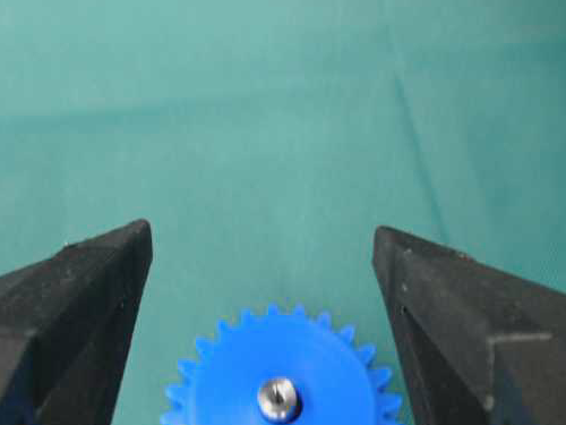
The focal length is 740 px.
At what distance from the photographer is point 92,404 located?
125 mm

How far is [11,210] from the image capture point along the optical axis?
0.318 metres

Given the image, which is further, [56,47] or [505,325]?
[56,47]

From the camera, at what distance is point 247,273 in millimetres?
301

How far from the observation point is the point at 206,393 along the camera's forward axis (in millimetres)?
228

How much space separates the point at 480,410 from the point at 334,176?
0.722ft

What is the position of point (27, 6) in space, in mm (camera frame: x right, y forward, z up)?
(-134, 383, 108)

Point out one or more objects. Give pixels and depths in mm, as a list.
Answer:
- medium gear [229,399]: 227 mm

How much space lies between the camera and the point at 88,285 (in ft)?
0.375

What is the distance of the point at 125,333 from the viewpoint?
0.470ft

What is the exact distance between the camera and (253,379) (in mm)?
230

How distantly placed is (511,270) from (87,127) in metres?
0.198

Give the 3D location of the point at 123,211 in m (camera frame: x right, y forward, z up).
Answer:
(-0.069, 0.318, 0.000)

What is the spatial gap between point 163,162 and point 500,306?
24.3 cm

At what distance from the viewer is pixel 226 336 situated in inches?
9.38

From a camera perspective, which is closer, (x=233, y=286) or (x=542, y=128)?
(x=233, y=286)

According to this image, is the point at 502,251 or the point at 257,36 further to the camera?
the point at 257,36

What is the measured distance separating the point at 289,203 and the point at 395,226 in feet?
0.152
